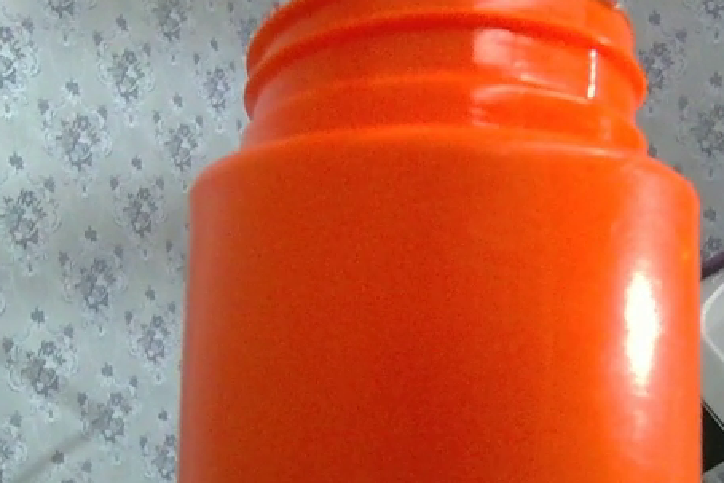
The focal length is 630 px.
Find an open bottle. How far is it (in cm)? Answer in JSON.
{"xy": [423, 318], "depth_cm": 4.9}
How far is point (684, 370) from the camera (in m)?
0.06
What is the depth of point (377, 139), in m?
0.05
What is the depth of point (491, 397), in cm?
4.9
